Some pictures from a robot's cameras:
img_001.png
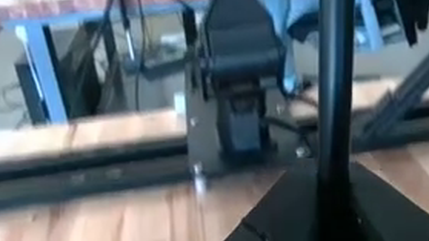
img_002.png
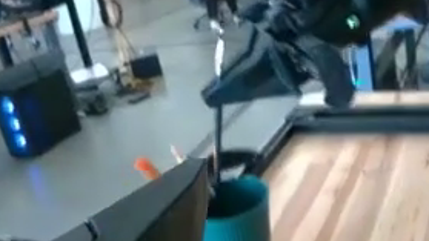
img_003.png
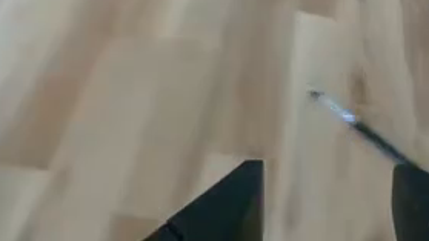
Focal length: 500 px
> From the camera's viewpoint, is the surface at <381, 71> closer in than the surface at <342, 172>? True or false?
False.
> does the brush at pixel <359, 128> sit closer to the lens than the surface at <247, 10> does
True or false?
True.
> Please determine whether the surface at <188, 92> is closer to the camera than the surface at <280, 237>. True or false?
False.
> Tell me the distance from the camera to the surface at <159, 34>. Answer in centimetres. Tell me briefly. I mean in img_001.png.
Maybe 295.1 cm.
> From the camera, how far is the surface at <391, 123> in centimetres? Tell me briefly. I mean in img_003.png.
That's 33.0 cm.
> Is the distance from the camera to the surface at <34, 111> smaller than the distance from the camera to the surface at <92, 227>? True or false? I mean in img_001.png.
False.
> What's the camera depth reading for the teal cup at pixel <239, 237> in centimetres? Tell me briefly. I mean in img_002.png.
I'd estimate 44.9 cm.
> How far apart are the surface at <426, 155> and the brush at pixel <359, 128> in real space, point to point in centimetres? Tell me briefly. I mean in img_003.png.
About 4.8 cm.
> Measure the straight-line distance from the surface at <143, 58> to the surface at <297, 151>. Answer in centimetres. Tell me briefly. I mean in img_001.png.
221.5 cm or so.
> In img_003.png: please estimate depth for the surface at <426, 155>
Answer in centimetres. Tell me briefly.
I'd say 31.5 cm.
